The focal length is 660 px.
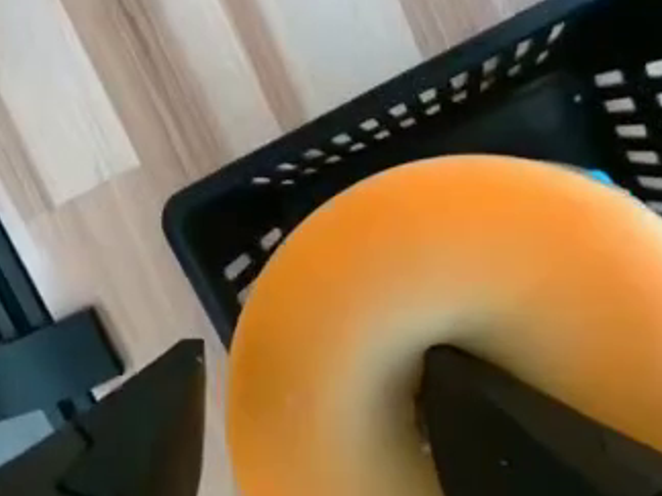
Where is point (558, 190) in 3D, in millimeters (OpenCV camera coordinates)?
(31, -8, 97)

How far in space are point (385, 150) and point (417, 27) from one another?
3.3 cm

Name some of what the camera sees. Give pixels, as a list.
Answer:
- black slotted basket [419, 111]
- orange ring-shaped doughnut [497, 274]

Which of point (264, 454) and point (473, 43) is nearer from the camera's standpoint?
point (264, 454)

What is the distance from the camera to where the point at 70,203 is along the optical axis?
0.204 meters

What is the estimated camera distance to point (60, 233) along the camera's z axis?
0.677ft

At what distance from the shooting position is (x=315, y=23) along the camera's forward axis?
184 mm

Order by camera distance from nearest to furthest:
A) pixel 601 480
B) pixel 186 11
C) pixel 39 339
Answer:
pixel 601 480
pixel 186 11
pixel 39 339

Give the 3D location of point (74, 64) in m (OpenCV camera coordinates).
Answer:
(-0.077, -0.055, 0.193)

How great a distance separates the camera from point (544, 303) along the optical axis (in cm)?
9.7

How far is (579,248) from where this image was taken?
0.313 feet

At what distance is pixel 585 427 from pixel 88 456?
0.178 feet

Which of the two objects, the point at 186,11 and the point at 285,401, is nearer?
the point at 285,401

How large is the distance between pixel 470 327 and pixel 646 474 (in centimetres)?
3.6

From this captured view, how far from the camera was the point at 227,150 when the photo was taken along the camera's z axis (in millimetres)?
195

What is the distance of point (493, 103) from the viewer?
0.596 ft

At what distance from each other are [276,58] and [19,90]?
0.082 m

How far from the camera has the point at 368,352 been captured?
102mm
